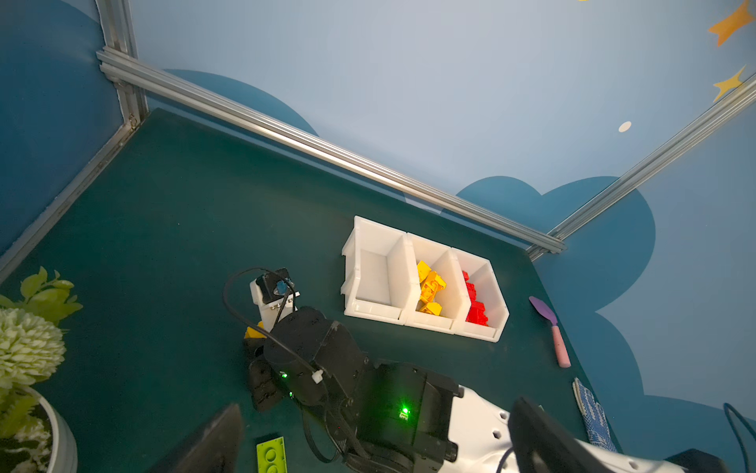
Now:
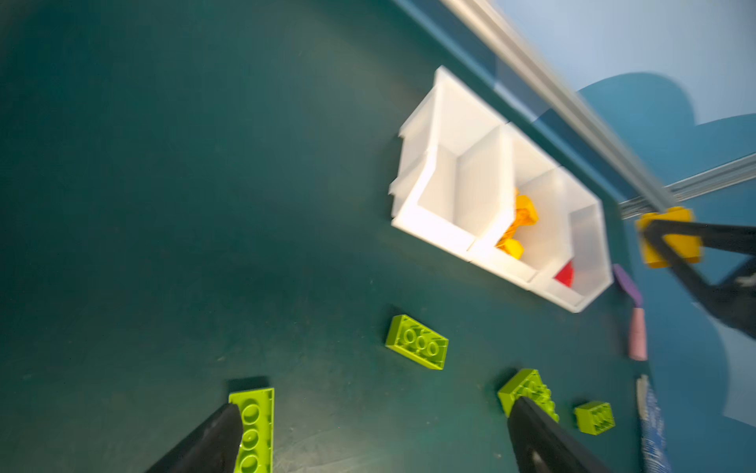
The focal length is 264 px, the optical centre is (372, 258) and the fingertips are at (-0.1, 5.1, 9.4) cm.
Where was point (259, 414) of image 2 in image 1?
[276, 455]
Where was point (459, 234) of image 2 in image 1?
[390, 309]
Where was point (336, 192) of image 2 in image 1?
[305, 302]
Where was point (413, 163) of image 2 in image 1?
[351, 273]
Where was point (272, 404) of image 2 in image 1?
[284, 449]
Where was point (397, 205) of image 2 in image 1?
[346, 300]
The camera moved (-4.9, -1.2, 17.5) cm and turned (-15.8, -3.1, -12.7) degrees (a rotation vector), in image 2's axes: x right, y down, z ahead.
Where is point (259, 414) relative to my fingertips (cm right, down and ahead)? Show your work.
Match in image 1: (276, 455)
Lens distortion: small, but non-square pixels can throw off triangulation
Estimated depth ≈ 20.0 cm
Right of the camera ≈ -8.5 cm
Down from the camera ≈ 10.9 cm
Offset = (right, down, depth) - fingertips = (-8.5, 10.9, 20.0) - (-0.1, 5.1, 9.4) = (-8.4, 5.8, 10.6) cm
Between the fingers? no
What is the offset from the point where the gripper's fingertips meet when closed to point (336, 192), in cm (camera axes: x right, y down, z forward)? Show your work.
Match in image 1: (305, 302)
Lens distortion: small, but non-square pixels can throw off triangulation
Estimated depth ≈ 28.9 cm
Right of the camera ≈ -4.0 cm
Down from the camera ≈ -6.7 cm
Offset = (right, down, depth) - fingertips = (-4.0, -6.7, 28.9) - (-0.1, 5.1, 9.4) = (-3.9, -11.8, 19.5) cm
Between the fingers? no
